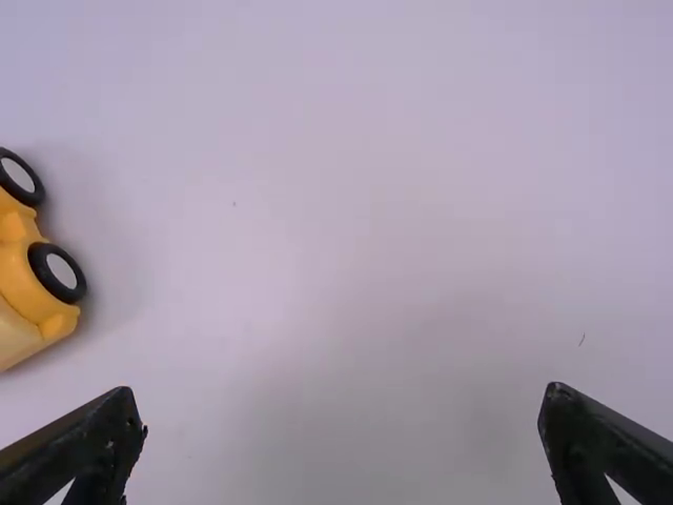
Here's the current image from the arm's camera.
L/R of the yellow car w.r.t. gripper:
left
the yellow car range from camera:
6 inches
